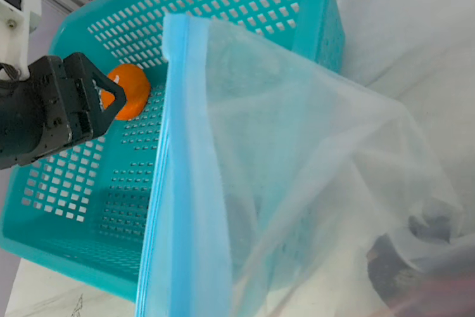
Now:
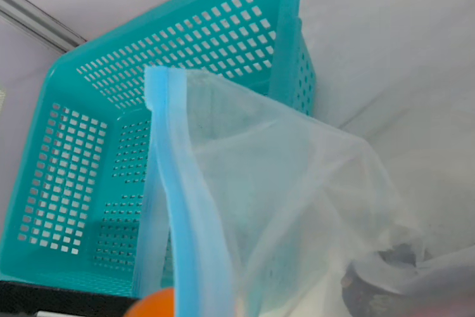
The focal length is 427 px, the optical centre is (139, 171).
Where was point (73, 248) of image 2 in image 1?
[79, 215]
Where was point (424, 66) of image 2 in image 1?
[459, 23]
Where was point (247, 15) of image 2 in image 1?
out of view
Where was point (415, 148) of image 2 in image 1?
[445, 112]
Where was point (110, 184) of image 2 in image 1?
[118, 149]
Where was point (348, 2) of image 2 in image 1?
out of view
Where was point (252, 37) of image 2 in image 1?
out of view
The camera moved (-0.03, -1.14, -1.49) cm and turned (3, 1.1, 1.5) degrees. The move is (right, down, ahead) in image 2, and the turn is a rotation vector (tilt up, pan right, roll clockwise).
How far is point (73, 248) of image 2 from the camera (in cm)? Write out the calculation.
Same point in image 1: (79, 215)
Lens distortion: small, but non-square pixels can throw off triangulation
Estimated depth ≈ 53.0 cm
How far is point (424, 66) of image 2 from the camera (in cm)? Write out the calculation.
Same point in image 1: (459, 23)
Lens distortion: small, but non-square pixels can throw off triangulation
Estimated depth ≈ 30.7 cm
